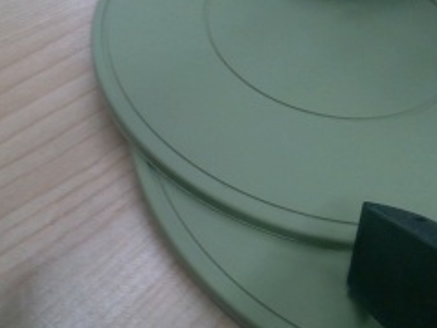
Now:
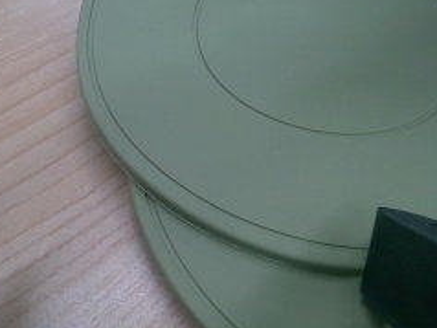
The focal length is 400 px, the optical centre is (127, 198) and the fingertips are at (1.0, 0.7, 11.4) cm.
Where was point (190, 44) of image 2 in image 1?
[200, 31]
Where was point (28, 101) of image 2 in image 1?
[32, 79]
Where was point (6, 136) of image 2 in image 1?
[12, 111]
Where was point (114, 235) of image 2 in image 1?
[118, 201]
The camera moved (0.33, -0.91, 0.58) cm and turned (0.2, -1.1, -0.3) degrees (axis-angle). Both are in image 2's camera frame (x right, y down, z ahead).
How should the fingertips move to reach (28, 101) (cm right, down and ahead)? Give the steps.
Match in image 1: (32, 79)
Lens distortion: small
Without the rotation = (32, 79) rotated by (-0.2, 1.1, 0.3) degrees = (41, 81)
Disparity in y = 81 - 101 = -20 px
Pixels from centre = 81 - 198 = -117 px
Depth = (focal length * move down - pixels from centre * move ahead) / disparity = (400 * (-0.91) - (-117) * 0.58) / (-20) = (-364 - (-67.86)) / (-20) = -296.14 / (-20) = 14.8 cm
Right of the camera = (x - centre x) * depth / focal length = (28 - 127) * 14.8 / 400 = -3.7 cm
Down from the camera = (y - centre y) * depth / focal length = (101 - 198) * 14.8 / 400 = -3.6 cm
Offset = (right, down, depth) - fingertips = (-3.7, -3.6, 14.8) - (1.0, 0.7, 11.4) = (-4.7, -4.3, 3.4) cm
Between the fingers? no
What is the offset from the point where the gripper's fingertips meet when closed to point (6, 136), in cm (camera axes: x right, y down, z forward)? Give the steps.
Match in image 1: (12, 111)
Lens distortion: small
Without the rotation = (12, 111) rotated by (-0.2, 1.1, 0.3) degrees = (21, 112)
Disparity in y = 112 - 136 = -24 px
Pixels from centre = 112 - 198 = -86 px
Depth = (focal length * move down - pixels from centre * move ahead) / disparity = (400 * (-0.91) - (-86) * 0.58) / (-24) = (-364 - (-49.88)) / (-24) = -314.12 / (-24) = 13.1 cm
Right of the camera = (x - centre x) * depth / focal length = (6 - 127) * 13.1 / 400 = -4.0 cm
Down from the camera = (y - centre y) * depth / focal length = (136 - 198) * 13.1 / 400 = -2.0 cm
Offset = (right, down, depth) - fingertips = (-4.0, -2.0, 13.1) - (1.0, 0.7, 11.4) = (-5.0, -2.7, 1.7) cm
Between the fingers? no
